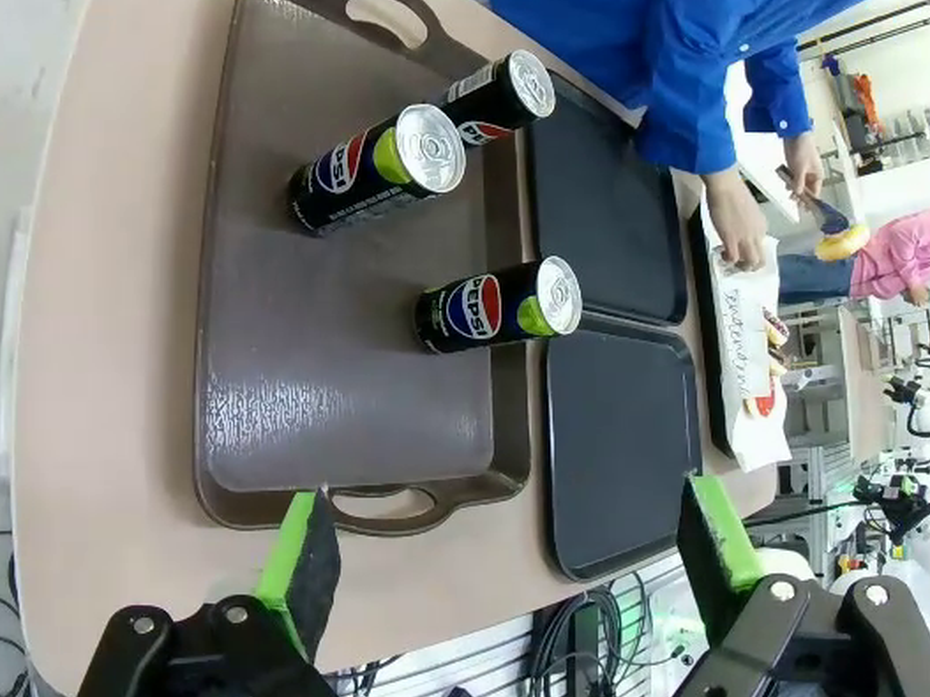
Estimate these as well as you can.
deeper object, the dark drink can at (406,159) vs the brown tray: the brown tray
the dark drink can at (406,159) width (real): 47 millimeters
true distance the dark drink can at (406,159) to the brown tray at (320,392): 165 millimeters
